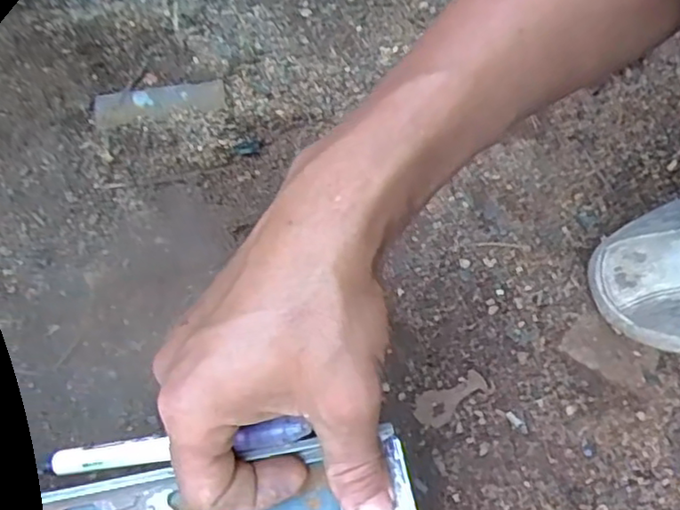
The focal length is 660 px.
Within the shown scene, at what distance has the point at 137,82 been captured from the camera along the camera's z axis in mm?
527

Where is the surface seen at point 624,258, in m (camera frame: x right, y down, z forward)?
(0.169, 0.002, 0.392)

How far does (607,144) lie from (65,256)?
39.6 centimetres

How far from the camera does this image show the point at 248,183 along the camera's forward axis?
0.466 metres

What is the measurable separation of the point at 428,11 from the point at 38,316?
38.8 cm

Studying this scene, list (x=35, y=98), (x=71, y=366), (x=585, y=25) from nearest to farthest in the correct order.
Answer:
(x=585, y=25), (x=71, y=366), (x=35, y=98)

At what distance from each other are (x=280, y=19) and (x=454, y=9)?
33.2 cm

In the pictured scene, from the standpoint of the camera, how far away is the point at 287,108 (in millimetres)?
502

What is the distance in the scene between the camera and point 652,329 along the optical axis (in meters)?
0.386

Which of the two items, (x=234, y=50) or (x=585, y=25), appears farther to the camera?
(x=234, y=50)

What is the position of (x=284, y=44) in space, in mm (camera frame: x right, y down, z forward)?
(-46, -174, 544)

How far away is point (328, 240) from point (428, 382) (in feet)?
0.617

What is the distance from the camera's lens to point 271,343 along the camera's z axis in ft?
0.751

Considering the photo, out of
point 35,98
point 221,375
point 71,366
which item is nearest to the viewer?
point 221,375

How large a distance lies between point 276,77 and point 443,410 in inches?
11.49

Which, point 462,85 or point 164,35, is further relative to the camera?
point 164,35

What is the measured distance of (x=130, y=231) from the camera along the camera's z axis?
449 millimetres

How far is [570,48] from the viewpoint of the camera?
0.259 m

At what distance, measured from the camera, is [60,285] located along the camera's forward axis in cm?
43.4

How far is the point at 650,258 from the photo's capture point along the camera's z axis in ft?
1.267

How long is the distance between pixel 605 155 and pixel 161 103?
33.7cm

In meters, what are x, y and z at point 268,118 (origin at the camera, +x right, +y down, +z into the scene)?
(-0.054, -0.103, 0.497)
